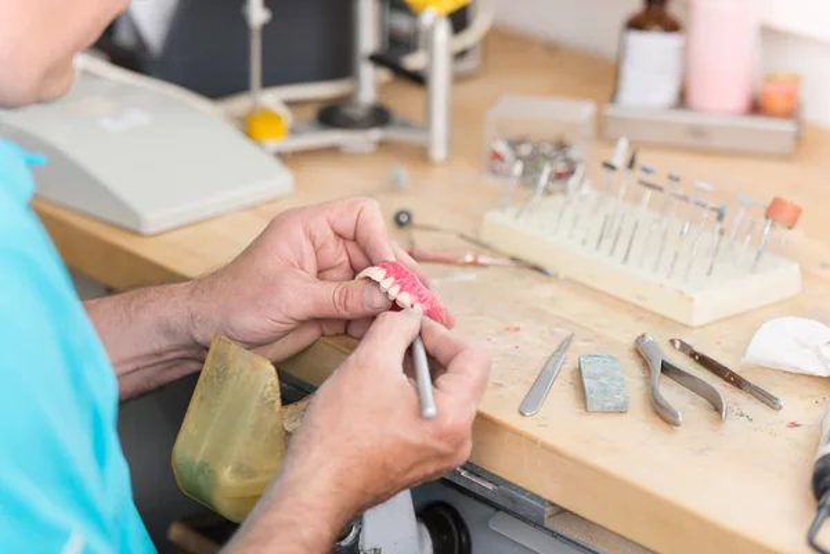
Q1. How long is it, the metal tool tray at (x=702, y=130)?
A1. 0.6 ft.

Q2. How long is the bur block holder at (x=638, y=267) physically?
A2. 0.8 ft.

Q3. Between the metal rod at (x=437, y=83) and the bur block holder at (x=638, y=267), what's the distance?
A3. 1.1 ft.

